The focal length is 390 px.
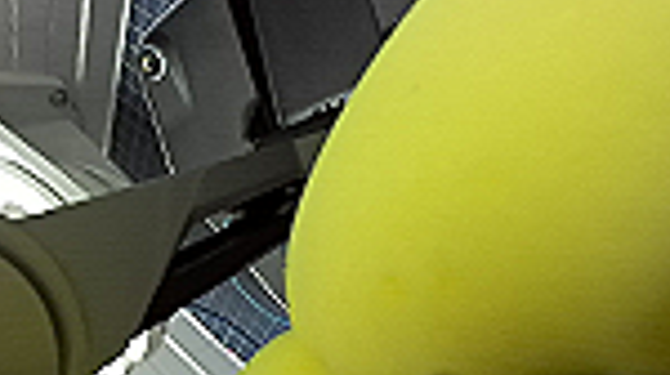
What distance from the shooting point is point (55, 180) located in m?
0.680

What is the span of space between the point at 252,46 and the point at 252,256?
38.5cm

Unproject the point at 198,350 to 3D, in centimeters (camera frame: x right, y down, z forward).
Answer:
(-39.7, 47.6, 110.6)

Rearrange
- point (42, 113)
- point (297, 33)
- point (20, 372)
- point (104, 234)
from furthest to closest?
point (42, 113) > point (297, 33) > point (104, 234) > point (20, 372)

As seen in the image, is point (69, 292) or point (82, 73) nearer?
point (69, 292)

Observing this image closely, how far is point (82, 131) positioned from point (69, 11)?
32.8 centimetres

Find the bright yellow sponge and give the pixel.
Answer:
[515,198]

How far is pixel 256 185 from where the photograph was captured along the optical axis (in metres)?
0.266

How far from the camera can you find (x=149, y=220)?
7.76 inches

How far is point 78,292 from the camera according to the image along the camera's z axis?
0.156m

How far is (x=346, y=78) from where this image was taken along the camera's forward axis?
499 millimetres

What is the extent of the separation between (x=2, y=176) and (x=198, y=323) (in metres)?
0.664

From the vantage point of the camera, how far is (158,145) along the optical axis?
1097 mm

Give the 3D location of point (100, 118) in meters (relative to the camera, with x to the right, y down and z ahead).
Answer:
(-0.689, -0.203, 1.123)

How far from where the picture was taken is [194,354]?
3.590 ft

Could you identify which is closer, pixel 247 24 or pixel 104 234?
pixel 104 234

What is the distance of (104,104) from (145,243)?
1.120 meters

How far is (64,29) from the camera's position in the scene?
919mm
